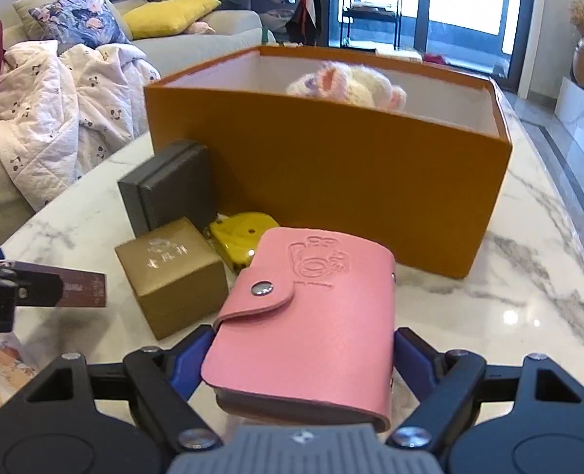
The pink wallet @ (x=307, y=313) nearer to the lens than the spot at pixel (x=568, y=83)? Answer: Yes
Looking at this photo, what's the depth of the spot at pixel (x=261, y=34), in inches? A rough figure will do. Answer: I'd estimate 61 inches.
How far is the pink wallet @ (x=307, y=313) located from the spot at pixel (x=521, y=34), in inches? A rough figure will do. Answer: 119 inches or so.
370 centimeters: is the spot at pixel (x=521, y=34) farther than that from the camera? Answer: No
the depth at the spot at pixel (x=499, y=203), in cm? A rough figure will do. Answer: Approximately 34 centimeters.
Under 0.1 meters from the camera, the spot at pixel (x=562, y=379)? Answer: Yes
